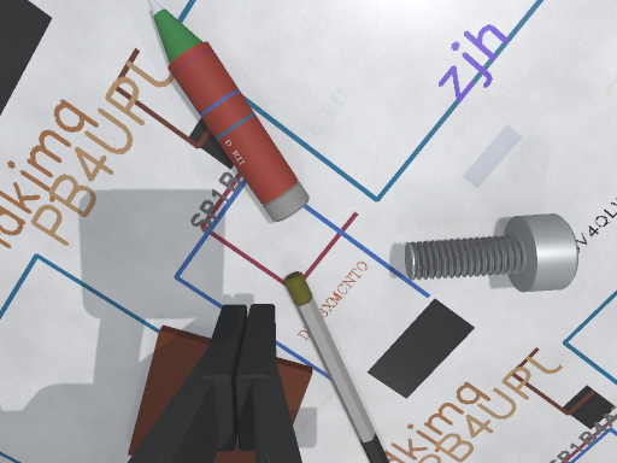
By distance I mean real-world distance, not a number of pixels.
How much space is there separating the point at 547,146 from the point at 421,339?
99mm

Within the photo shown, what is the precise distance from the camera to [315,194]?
0.187 m

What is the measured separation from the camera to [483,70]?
173 millimetres

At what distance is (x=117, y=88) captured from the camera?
175mm

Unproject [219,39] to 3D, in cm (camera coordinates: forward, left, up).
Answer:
(17.0, 3.4, 7.3)

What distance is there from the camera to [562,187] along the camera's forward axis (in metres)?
0.187

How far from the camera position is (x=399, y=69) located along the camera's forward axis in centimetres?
17.3

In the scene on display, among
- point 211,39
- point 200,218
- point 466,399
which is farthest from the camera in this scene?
point 466,399

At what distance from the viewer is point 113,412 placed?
0.219m

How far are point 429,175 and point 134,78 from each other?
0.123 metres

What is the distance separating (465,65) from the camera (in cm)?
17.3

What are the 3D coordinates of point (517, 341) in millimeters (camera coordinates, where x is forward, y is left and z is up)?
(208, -97, -51)

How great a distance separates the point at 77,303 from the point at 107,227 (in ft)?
0.132

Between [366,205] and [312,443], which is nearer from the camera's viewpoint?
[366,205]

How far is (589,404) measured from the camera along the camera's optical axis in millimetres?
218

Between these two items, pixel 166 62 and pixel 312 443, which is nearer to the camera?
pixel 166 62

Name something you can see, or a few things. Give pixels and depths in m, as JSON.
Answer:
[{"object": "marker", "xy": [229, 117], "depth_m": 0.161}, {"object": "pencil", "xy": [334, 365], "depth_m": 0.202}, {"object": "bolt", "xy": [522, 253], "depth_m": 0.173}]

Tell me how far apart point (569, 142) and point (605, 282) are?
0.219 ft
